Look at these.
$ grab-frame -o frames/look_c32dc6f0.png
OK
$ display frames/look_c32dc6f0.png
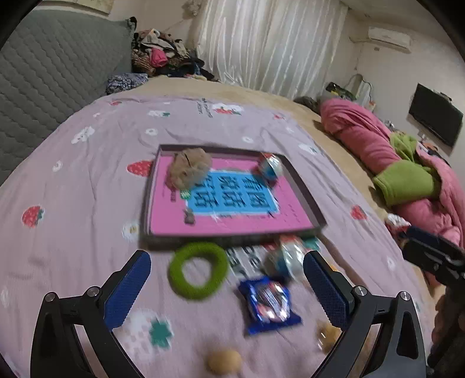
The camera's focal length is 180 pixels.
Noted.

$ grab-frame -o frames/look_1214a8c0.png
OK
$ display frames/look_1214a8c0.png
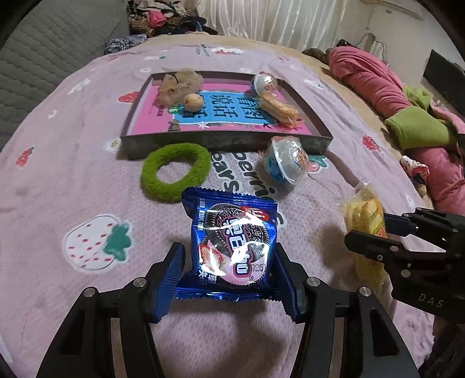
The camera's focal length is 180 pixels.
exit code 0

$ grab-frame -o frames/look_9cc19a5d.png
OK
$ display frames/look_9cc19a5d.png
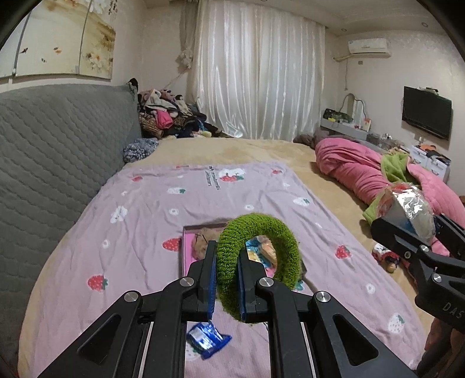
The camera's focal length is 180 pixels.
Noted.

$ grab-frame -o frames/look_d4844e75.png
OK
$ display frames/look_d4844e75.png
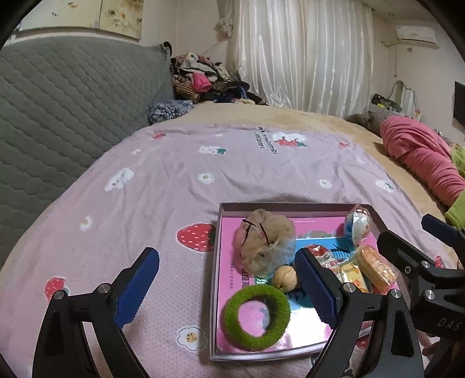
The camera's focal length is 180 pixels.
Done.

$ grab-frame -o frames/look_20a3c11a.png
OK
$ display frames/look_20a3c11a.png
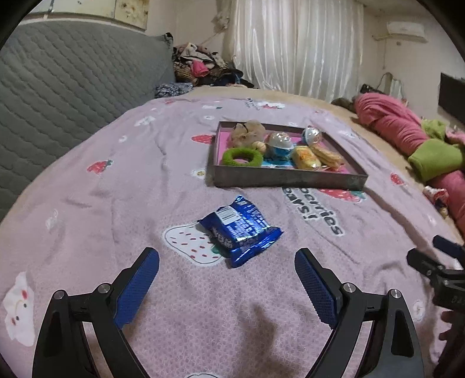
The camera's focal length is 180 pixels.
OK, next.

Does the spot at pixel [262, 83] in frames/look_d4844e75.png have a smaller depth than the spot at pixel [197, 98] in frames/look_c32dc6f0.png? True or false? False.
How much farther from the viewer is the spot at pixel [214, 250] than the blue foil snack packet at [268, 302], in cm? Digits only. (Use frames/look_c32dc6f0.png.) 5
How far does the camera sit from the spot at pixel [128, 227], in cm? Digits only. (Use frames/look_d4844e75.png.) 27
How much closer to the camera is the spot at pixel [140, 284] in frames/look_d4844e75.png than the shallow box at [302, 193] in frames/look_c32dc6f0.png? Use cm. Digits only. 30
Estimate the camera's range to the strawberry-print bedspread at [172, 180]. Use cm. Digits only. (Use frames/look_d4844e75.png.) 39
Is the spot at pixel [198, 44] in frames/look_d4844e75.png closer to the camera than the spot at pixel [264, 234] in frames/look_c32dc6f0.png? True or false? False.
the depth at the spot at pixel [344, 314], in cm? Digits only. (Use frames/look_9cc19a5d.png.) 5
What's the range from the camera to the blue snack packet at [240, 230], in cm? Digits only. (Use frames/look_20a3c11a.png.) 18
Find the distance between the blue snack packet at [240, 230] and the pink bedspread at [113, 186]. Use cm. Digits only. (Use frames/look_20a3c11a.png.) 22
